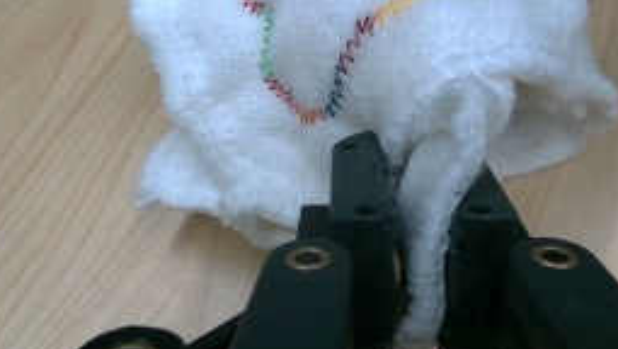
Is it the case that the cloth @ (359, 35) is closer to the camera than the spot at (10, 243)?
Yes.
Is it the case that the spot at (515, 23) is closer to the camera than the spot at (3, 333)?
Yes.
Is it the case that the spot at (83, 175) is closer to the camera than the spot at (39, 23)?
Yes.
